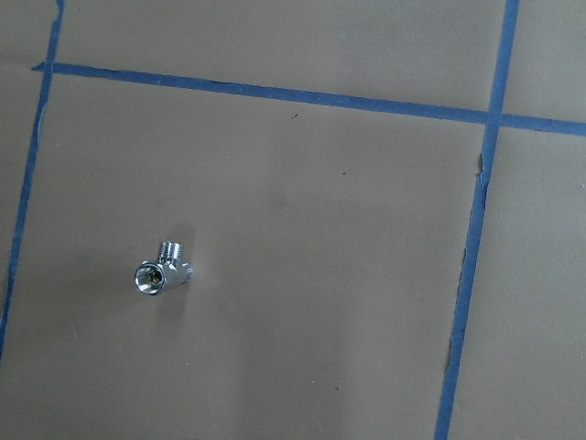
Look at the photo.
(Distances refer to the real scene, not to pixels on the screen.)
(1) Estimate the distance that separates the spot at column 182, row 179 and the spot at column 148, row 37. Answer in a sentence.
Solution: The real-world distance between the spot at column 182, row 179 and the spot at column 148, row 37 is approximately 13.5 centimetres.
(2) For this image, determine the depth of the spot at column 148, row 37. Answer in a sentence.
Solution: The spot at column 148, row 37 appears at a camera distance of 38.5 centimetres.
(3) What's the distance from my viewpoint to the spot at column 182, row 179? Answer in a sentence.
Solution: The distance between the lens and the spot at column 182, row 179 is 37.7 centimetres.
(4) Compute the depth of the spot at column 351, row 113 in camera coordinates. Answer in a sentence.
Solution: The camera is separated from the spot at column 351, row 113 by 35.8 centimetres.
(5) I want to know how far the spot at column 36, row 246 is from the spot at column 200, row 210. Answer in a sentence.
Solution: Measured in 3D, the distance from the spot at column 36, row 246 to the spot at column 200, row 210 is 16.3 centimetres.
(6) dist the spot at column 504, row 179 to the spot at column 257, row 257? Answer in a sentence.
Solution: The vector from the spot at column 504, row 179 to the spot at column 257, row 257 has a length of 21.2 centimetres.
